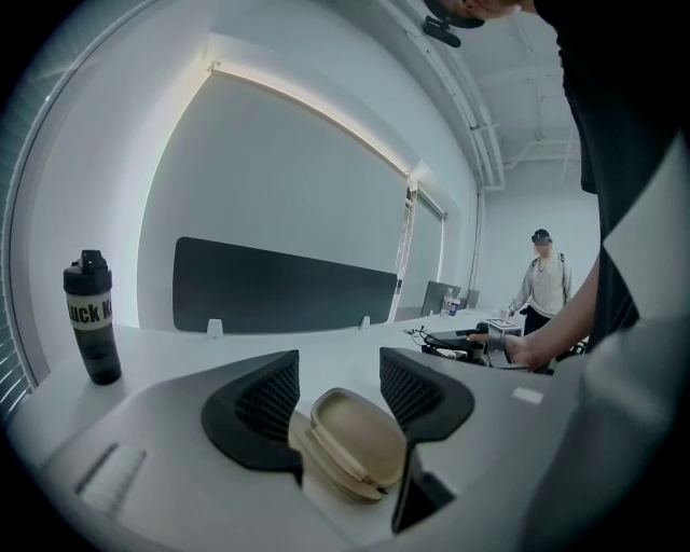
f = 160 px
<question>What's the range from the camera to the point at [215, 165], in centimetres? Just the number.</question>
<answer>40.6</answer>
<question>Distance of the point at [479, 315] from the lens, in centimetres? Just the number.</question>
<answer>150.2</answer>
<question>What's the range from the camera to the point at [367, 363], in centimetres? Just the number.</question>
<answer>40.9</answer>
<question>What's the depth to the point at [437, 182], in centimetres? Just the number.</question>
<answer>112.9</answer>
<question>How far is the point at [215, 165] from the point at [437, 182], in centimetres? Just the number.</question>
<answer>145.8</answer>
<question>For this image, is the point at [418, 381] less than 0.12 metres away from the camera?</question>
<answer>Yes</answer>
